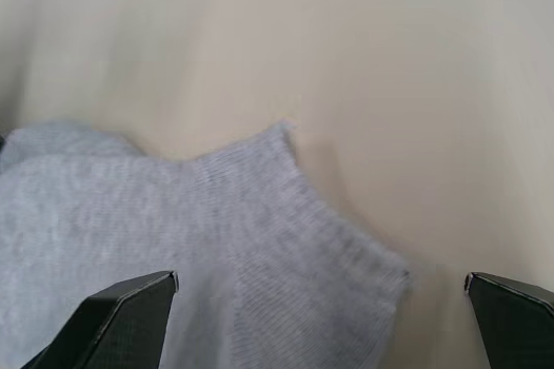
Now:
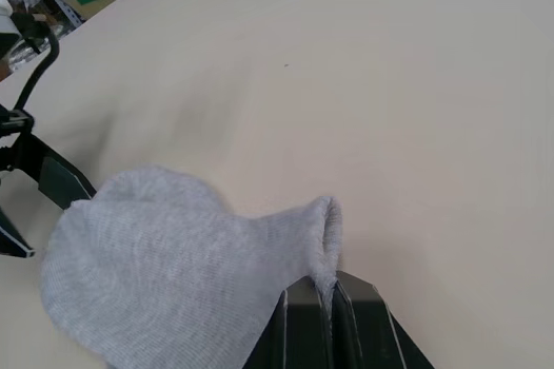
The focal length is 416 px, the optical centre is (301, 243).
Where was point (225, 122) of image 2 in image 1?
[143, 11]
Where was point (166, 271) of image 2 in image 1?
[45, 239]
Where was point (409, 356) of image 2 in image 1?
on the gripper
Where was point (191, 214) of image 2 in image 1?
[74, 163]
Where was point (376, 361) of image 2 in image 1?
on the gripper
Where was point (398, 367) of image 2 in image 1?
on the gripper
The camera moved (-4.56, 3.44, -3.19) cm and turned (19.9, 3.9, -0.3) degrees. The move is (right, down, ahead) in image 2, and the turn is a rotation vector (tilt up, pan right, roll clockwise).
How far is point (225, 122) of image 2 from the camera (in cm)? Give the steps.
Same point in image 1: (143, 11)
Lens distortion: small
Corrected for the turn = (143, 11) rotated by (-19.9, -3.9, 0.3) degrees = (131, 171)
Disparity in x = 131 − 225 = -94 px
Pixels from centre = 131 − 301 = -170 px
Depth = (focal length × move right − pixels from centre × move ahead) ÷ disparity = (416 × (-4.56) − (-170) × (-3.19)) ÷ (-94) = (-1896.96 − 542.3) ÷ (-94) = -2439.26 ÷ (-94) = 25.9 cm
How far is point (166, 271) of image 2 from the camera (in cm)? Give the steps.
Same point in image 1: (45, 239)
Lens distortion: small
Corrected for the turn = (45, 239) rotated by (-19.9, -3.9, 0.3) degrees = (-14, 391)
Disparity in x = -14 − 166 = -180 px
Pixels from centre = -14 − 301 = -315 px
Depth = (focal length × move right − pixels from centre × move ahead) ÷ disparity = (416 × (-4.56) − (-315) × (-3.19)) ÷ (-180) = (-1896.96 − 1004.85) ÷ (-180) = -2901.81 ÷ (-180) = 16.1 cm
